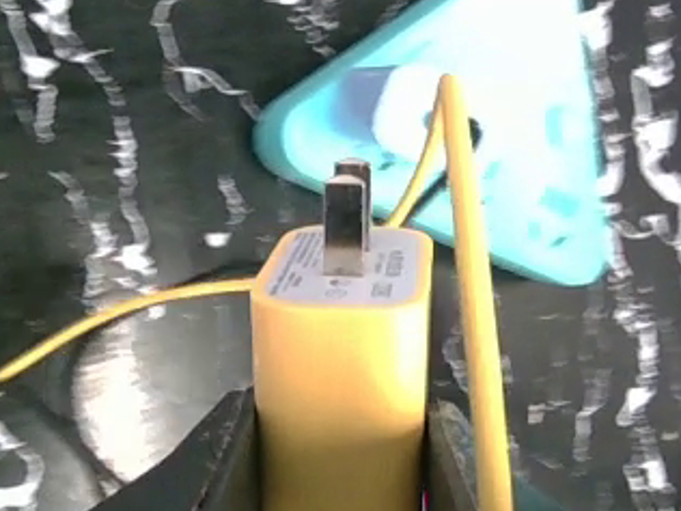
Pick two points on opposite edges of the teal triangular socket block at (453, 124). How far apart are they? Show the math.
Actual size ≈ 13.6 cm
Endpoints: (255, 145), (596, 109)
Apparent size = sqrt((596 - 255)^2 + (145 - 109)^2) = 343 px
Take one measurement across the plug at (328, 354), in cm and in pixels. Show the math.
Actual size ≈ 2.6 cm
Endpoints: (255, 352), (428, 357)
Apparent size = sqrt((428 - 255)^2 + (357 - 352)^2) = 173 px
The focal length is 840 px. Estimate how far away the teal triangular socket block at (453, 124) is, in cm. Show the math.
Depth = focal length * actual size / apparent size = 840 * 13.6 / 343 = 33.3 cm
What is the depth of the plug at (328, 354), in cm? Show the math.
Depth = focal length * actual size / apparent size = 840 * 2.6 / 173 = 12.6 cm
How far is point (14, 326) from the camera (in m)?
0.273
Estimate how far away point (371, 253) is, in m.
0.136
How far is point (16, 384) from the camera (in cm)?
27.3
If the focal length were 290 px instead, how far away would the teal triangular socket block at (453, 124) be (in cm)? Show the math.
Depth = focal length * actual size / apparent size = 290 * 13.6 / 343 = 11.5 cm
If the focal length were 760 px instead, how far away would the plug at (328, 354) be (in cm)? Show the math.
Depth = focal length * actual size / apparent size = 760 * 2.6 / 173 = 11.4 cm
